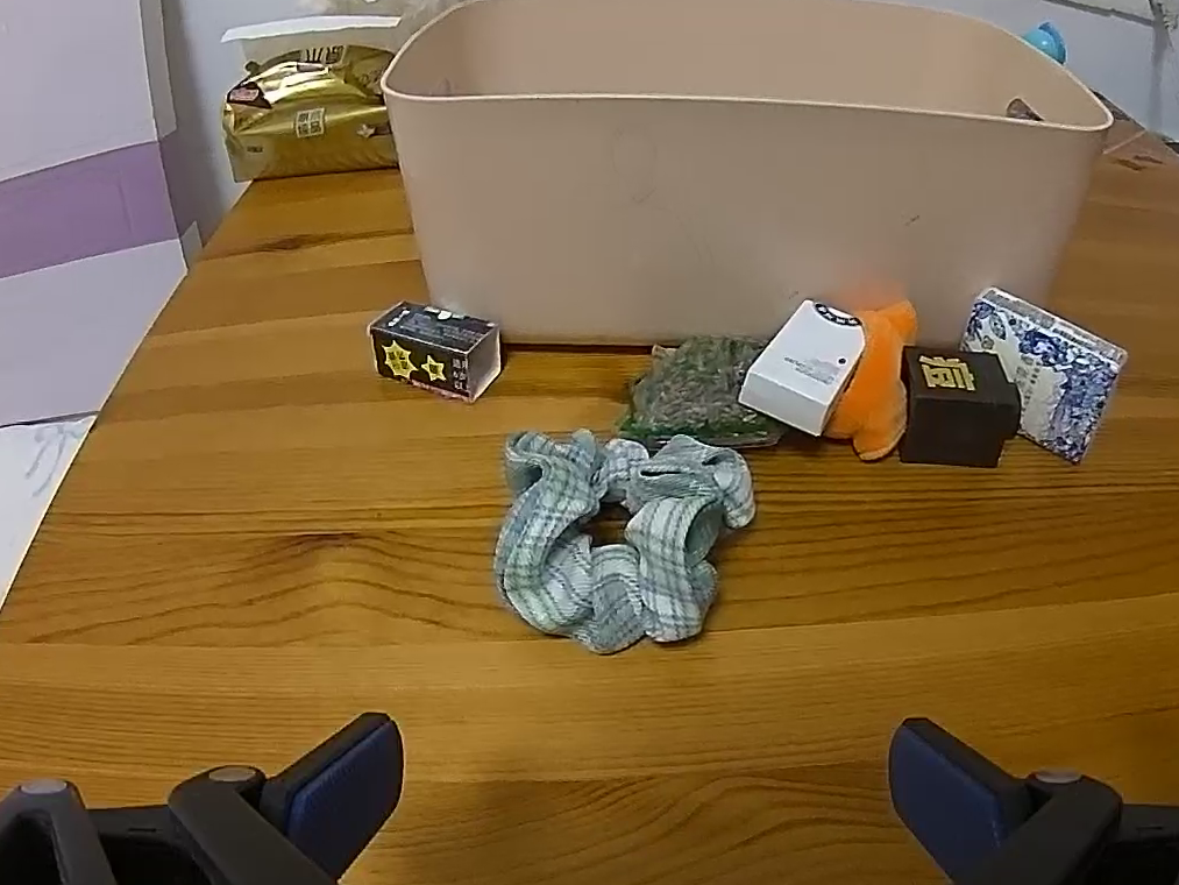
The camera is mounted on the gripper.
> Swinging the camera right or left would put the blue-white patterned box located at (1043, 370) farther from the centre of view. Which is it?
left
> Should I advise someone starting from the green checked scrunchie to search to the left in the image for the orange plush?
no
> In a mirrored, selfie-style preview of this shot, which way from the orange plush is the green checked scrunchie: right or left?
right
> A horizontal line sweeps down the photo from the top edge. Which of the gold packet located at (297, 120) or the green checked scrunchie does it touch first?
the gold packet
